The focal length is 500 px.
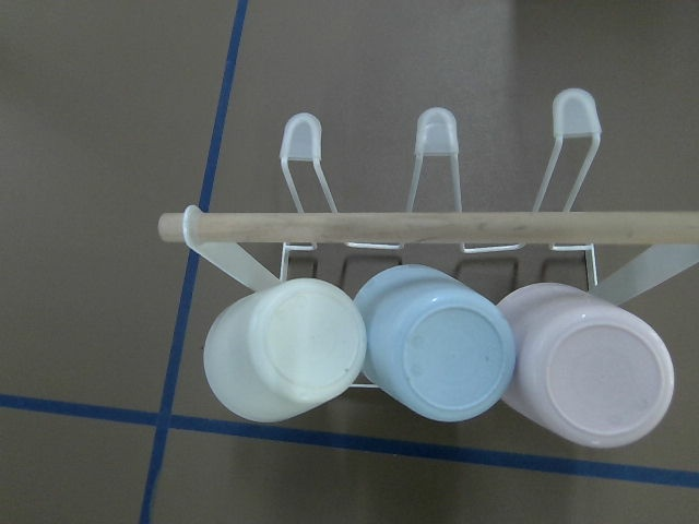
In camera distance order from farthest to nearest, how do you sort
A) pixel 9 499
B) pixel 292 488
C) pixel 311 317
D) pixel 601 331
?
1. pixel 9 499
2. pixel 292 488
3. pixel 311 317
4. pixel 601 331

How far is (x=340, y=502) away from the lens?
35.3 cm

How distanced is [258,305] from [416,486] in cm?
20.2

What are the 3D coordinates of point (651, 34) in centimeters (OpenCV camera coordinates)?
(24.6, -18.5, 41.1)

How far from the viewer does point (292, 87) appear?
1.464 ft

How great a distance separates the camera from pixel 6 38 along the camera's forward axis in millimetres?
509

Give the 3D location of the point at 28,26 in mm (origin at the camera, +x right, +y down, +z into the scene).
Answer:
(-326, -237, 509)

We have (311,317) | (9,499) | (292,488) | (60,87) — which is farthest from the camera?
(60,87)

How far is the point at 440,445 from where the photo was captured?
0.353m

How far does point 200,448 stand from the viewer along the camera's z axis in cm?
37.6

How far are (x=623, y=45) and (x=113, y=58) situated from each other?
45.6cm

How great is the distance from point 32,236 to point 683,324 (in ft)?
1.725

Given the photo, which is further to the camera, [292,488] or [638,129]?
[638,129]

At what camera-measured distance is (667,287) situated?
1.174 feet

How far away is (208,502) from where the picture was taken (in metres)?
0.365

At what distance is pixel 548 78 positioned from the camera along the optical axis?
0.414 meters

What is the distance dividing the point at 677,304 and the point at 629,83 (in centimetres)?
17.9

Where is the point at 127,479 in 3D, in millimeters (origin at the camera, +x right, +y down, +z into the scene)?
(-168, 165, 378)

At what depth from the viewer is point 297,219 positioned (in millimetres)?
220

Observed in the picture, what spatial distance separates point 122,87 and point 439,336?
410 millimetres

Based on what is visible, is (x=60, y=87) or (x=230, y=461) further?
(x=60, y=87)

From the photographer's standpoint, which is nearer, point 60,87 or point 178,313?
point 178,313

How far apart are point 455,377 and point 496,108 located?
0.277 meters
